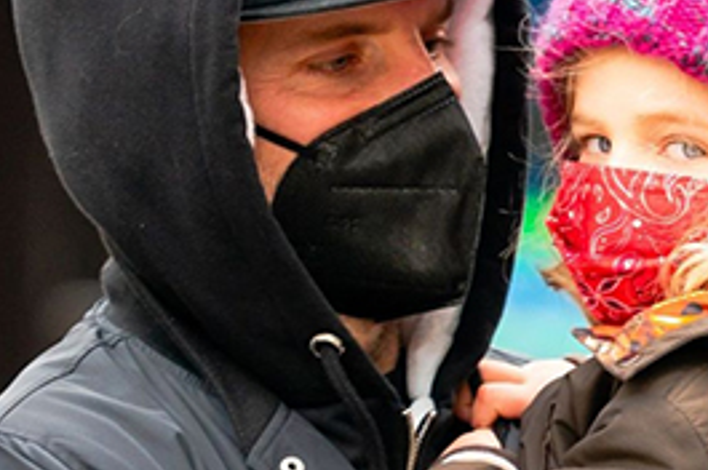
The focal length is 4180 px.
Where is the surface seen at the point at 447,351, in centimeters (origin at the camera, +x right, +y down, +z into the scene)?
(11, 14, 498)

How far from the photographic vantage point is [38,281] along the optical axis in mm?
10063

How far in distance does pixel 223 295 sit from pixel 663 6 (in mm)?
561

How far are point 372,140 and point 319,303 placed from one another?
24 centimetres

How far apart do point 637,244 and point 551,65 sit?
36 cm

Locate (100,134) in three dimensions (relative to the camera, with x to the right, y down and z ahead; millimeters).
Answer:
(-272, -107, 4490)

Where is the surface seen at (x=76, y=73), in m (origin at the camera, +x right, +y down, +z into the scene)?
(-0.30, -0.17, 4.50)

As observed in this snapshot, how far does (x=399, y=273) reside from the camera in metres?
4.61

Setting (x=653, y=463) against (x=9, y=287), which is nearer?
(x=653, y=463)

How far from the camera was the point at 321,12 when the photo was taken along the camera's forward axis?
4.47 meters

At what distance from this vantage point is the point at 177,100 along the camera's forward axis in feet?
14.3

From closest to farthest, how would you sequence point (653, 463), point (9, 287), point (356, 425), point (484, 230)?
point (653, 463) < point (356, 425) < point (484, 230) < point (9, 287)

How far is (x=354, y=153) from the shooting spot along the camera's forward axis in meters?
4.57

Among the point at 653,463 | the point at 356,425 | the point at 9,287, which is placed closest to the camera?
the point at 653,463

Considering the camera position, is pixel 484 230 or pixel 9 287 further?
pixel 9 287

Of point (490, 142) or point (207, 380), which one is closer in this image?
point (207, 380)

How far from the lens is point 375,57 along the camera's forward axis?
15.4ft

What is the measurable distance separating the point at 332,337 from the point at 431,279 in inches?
8.1

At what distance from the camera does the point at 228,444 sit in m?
4.31

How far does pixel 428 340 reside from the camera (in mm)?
4952

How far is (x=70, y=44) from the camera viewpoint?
450 cm

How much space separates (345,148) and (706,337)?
2.49ft

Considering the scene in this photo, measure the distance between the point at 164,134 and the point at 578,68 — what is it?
47 cm
